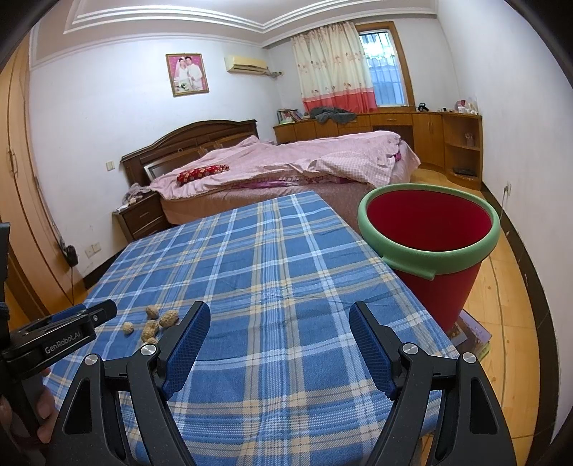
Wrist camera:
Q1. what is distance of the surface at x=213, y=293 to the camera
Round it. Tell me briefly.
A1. Looks like 28 cm.

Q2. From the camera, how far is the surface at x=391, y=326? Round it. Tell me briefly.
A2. Somewhere near 17 cm.

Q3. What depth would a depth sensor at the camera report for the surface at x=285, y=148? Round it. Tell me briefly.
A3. 212 cm from the camera.

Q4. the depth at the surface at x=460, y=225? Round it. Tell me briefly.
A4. Looks like 33 cm.

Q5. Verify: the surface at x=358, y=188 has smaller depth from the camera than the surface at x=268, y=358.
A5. No.

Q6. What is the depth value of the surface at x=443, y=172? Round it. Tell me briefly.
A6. Looks like 214 cm.

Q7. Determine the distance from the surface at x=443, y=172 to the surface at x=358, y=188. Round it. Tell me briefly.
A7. 228 cm or so.

